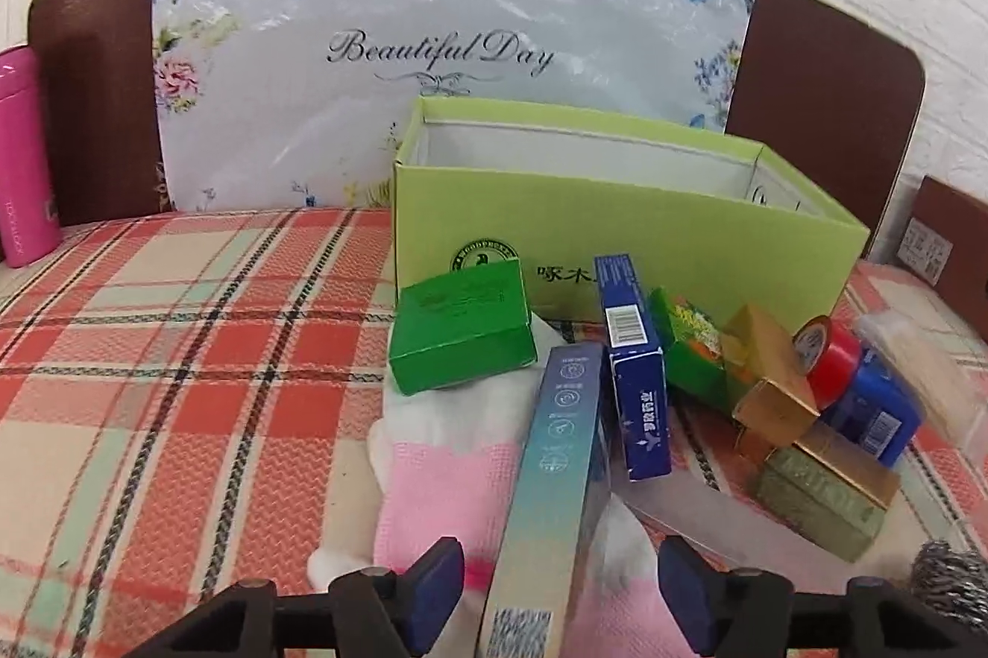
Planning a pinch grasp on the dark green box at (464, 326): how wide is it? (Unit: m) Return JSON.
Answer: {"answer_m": 0.06}
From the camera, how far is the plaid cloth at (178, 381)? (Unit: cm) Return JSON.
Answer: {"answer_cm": 23}
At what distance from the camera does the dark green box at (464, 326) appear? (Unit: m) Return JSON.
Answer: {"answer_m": 0.22}
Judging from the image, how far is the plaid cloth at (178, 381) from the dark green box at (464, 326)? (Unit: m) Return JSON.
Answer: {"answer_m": 0.15}
